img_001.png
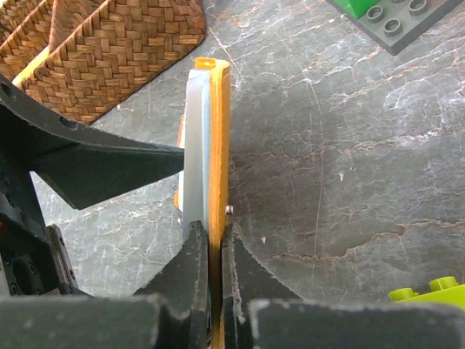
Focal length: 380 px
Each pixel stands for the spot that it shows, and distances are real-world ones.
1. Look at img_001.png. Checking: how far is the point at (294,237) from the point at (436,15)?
approx 14 centimetres
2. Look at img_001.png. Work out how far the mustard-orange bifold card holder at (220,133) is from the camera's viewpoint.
11 centimetres from the camera.
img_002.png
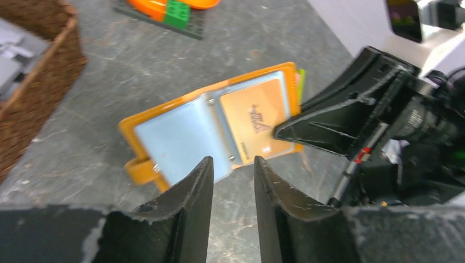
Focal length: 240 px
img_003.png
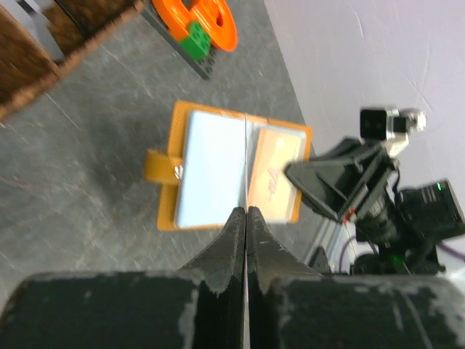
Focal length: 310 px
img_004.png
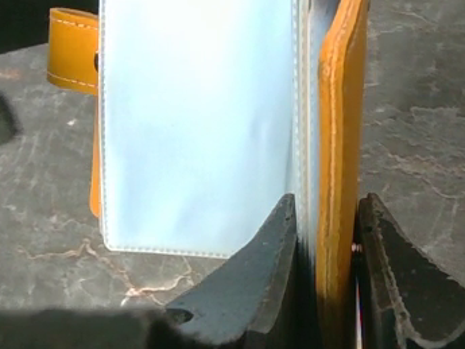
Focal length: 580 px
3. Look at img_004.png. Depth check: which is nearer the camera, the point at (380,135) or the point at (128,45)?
Going with the point at (128,45).
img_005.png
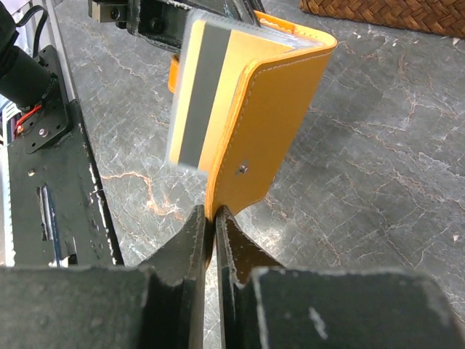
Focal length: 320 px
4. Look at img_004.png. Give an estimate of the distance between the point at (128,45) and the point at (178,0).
Roughly 2 centimetres in a straight line.
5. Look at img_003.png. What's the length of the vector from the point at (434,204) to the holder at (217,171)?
27 centimetres
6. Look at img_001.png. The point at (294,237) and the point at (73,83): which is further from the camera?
It would be the point at (73,83).
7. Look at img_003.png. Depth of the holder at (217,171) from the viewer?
The camera is 26 centimetres from the holder at (217,171).
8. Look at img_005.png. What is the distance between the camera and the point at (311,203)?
24 centimetres, roughly.
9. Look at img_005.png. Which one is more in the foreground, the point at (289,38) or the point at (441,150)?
Going with the point at (289,38).
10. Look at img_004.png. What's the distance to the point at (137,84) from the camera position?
Its depth is about 16 centimetres.
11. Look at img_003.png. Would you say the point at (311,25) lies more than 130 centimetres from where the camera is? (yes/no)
No.
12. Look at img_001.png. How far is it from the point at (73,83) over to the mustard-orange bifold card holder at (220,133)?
Approximately 27 centimetres.
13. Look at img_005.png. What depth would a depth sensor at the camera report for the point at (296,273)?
The point at (296,273) sits about 3 centimetres away.
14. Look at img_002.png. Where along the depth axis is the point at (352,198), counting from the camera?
Roughly 41 centimetres from the viewpoint.
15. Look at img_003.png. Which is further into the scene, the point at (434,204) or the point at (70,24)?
The point at (434,204) is the more distant one.
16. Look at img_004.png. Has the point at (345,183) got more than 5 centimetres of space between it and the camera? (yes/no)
Yes.
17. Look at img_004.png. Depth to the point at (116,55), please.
Depth: 16 centimetres.
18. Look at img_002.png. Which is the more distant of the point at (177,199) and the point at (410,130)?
The point at (410,130) is the more distant one.
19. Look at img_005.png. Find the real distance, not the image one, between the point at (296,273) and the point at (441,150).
Estimated: 24 centimetres.
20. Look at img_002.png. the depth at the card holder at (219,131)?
It's 22 centimetres away.
